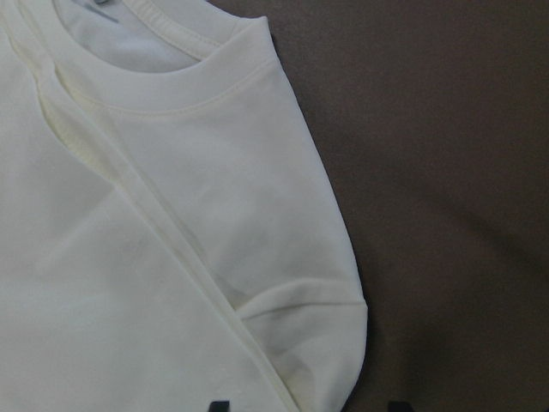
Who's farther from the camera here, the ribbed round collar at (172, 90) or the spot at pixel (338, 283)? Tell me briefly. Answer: The ribbed round collar at (172, 90).
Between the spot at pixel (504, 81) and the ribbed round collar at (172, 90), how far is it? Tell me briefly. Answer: ~0.151 meters
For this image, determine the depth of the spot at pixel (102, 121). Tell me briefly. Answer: Somewhere near 0.202 meters.
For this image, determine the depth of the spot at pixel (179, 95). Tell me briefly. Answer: Close to 0.195 meters.
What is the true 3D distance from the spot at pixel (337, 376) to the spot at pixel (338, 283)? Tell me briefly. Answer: Best guess: 0.036 meters.
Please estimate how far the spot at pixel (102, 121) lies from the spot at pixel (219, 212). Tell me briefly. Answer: About 0.080 meters, straight-line.
